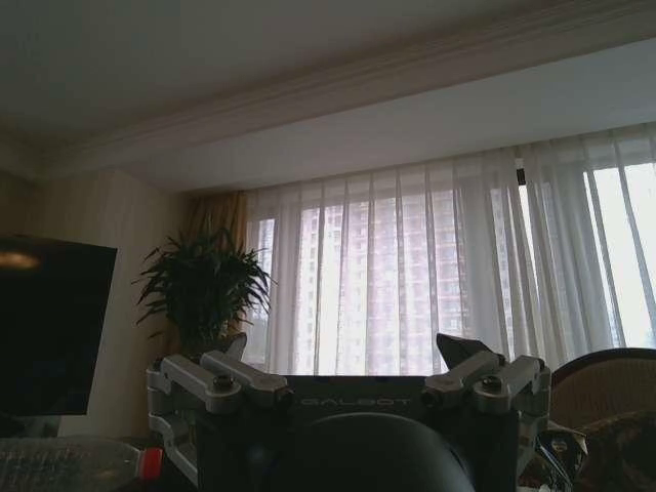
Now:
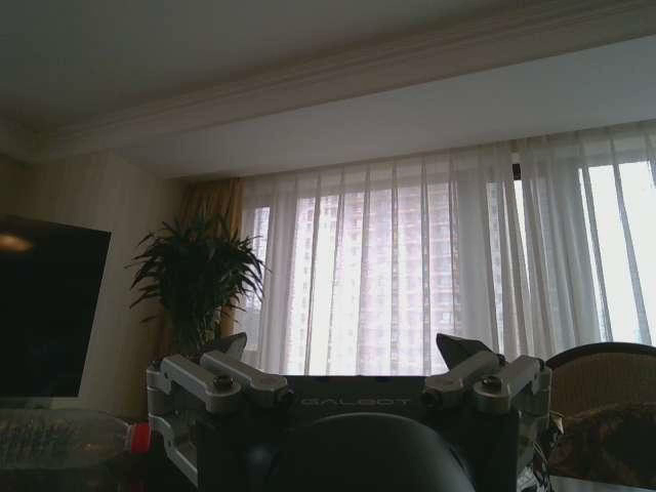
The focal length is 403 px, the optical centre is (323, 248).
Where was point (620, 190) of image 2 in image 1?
[627, 191]
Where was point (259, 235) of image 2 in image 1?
[265, 247]
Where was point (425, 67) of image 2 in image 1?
[426, 75]
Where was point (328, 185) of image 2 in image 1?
[332, 194]
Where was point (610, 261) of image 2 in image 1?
[619, 264]
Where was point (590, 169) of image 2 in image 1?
[596, 172]
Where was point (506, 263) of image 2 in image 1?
[514, 269]
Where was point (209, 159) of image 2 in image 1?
[213, 172]
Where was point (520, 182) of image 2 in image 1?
[524, 187]
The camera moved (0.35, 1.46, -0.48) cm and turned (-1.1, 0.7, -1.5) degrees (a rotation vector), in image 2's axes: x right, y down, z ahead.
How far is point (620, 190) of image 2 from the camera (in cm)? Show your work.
Same point in image 1: (627, 191)
Lens distortion: small
Without the rotation = (627, 191) rotated by (1.1, -0.7, 1.5) degrees = (622, 192)
Parallax in x = 622 − 620 = 2 px, too small to triangulate
Depth by eye ≈ 220.5 cm
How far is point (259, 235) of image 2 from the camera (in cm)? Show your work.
Same point in image 1: (265, 247)
Lens distortion: small
Without the rotation = (265, 247) rotated by (1.1, -0.7, 1.5) degrees = (260, 238)
Parallax in y = 238 − 235 = 3 px, too small to triangulate
Depth by eye ≈ 301.0 cm
